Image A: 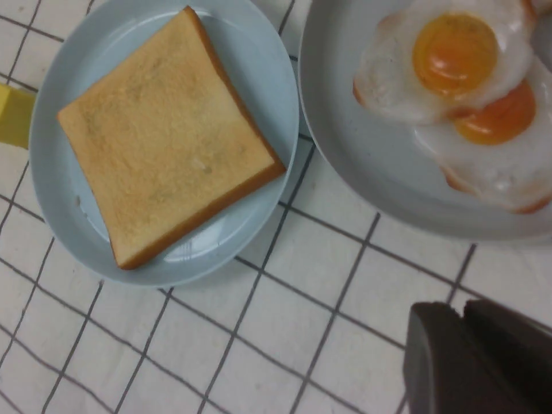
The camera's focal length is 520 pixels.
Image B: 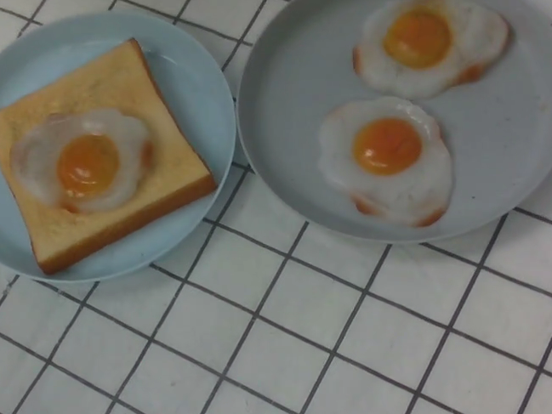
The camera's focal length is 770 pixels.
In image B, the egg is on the right.
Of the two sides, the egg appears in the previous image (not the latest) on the right.
